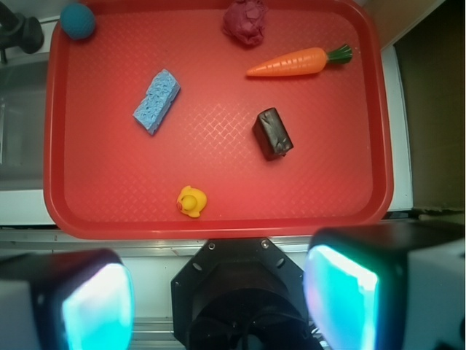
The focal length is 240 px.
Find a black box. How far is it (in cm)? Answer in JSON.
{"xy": [274, 133], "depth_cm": 24.0}
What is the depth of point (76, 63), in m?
0.279
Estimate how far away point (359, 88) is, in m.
0.287
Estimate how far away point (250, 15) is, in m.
0.248
